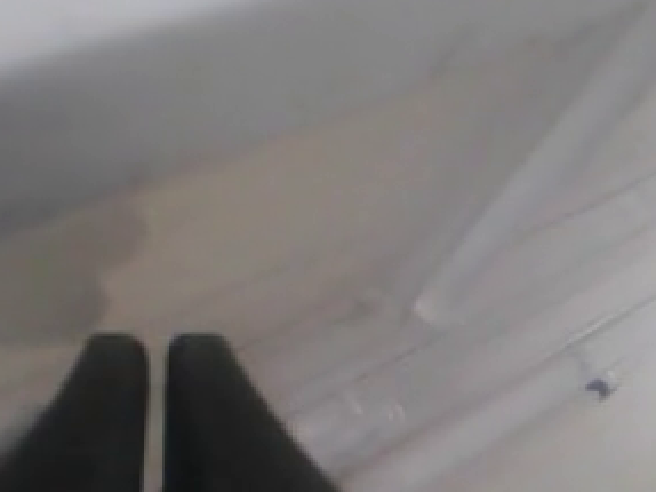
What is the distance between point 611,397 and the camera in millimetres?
388

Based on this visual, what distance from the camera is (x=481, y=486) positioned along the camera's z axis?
35.0 cm

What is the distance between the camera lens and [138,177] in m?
0.07

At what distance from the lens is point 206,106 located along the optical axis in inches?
2.77

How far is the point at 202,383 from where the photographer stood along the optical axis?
103mm

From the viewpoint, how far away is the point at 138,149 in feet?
0.23

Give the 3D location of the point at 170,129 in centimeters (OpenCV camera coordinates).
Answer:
(-1.0, -0.7, 7.0)

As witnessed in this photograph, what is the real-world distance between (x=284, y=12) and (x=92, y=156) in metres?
0.01

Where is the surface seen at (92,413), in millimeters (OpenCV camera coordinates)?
(-20, 14, 95)

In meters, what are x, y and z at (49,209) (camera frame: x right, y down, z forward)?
(-0.017, -0.002, 0.069)

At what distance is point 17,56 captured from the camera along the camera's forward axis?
0.05 m

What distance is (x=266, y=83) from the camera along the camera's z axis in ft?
0.24

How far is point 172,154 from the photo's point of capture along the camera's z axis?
0.07 metres
